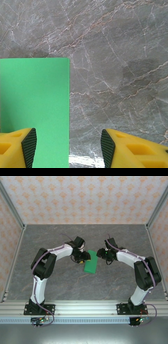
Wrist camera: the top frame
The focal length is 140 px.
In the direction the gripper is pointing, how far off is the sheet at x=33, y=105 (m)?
Still 0.059 m.
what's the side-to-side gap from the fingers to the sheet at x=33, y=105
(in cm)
Something like 3.9 cm left.
